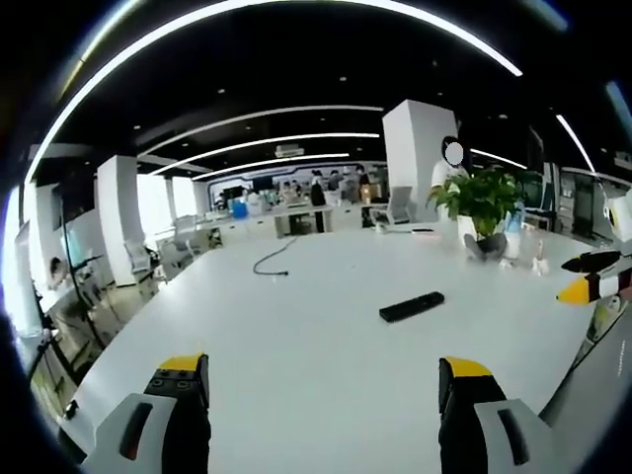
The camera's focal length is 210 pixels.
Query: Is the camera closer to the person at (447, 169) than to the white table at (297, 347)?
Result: no
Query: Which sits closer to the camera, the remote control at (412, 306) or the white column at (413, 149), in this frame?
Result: the remote control
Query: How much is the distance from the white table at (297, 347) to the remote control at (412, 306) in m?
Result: 0.23 meters
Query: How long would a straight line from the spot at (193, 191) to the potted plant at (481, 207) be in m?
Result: 6.70 meters
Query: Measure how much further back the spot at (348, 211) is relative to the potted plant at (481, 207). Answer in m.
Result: 2.32 meters
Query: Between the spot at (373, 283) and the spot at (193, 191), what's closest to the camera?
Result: the spot at (373, 283)
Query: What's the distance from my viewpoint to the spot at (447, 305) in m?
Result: 0.38 meters
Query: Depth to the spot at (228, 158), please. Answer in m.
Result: 5.12 meters
